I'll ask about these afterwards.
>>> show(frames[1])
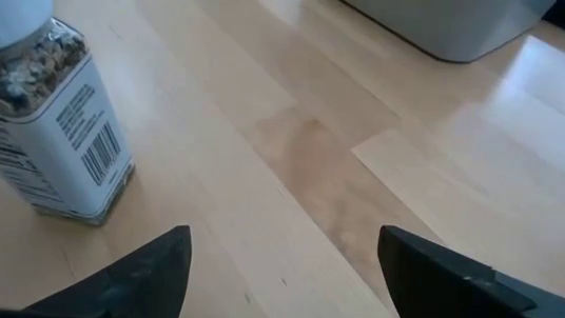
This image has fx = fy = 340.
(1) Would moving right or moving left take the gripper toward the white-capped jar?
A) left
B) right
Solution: A)
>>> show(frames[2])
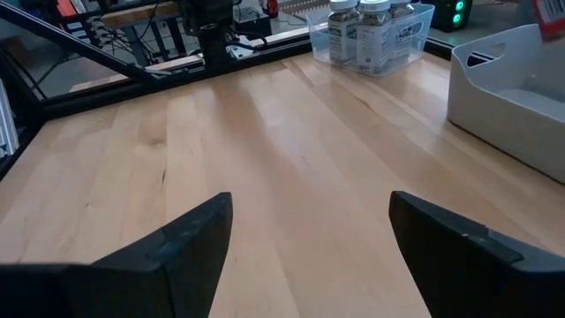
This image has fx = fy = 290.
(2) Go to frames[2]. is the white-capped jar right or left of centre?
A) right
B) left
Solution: A)
